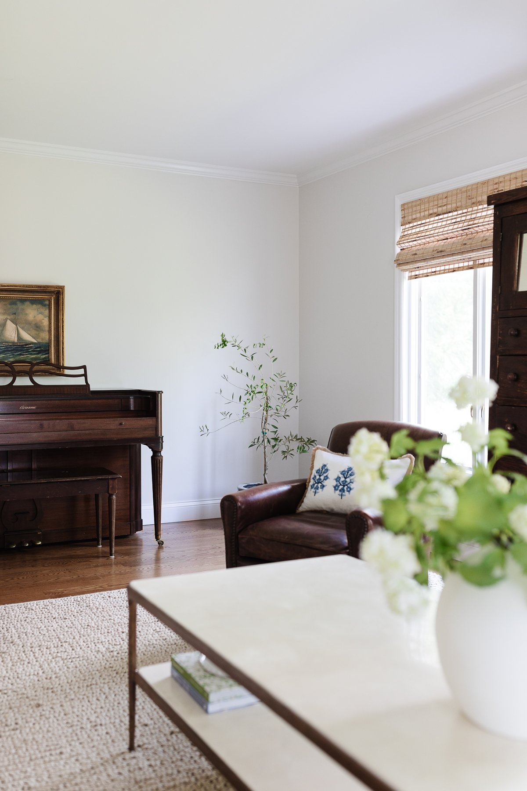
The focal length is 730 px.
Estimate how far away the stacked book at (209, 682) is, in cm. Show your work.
Endpoints: (172, 656), (237, 708)
Real size ~ 22.0 cm
Size in the image = sqrt((237 - 172)**2 + (708 - 656)**2) = 83 px
Depth = focal length * real size / size in the image = 730 * 22.0 / 83 = 193.5 cm
